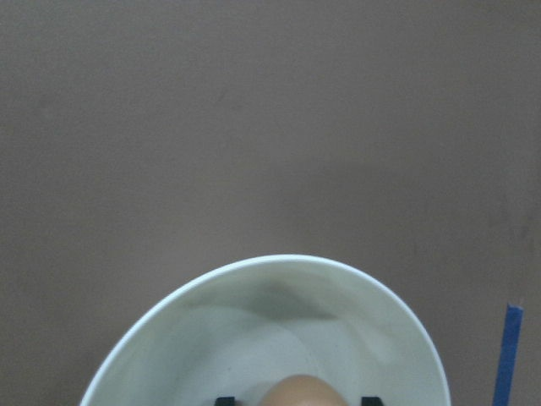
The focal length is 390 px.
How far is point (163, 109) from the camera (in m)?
0.15
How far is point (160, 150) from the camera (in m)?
0.15
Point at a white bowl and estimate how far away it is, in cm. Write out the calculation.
Position in the image: (279, 261)
Edge pixels: (128, 330), (425, 330)
Size in pixels = 425 - 128 = 297 px
Physical size ~ 9.6 cm
Depth = focal length * physical size / size in pixels = 390 * 9.6 / 297 = 12.6 cm
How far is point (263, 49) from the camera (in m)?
0.17
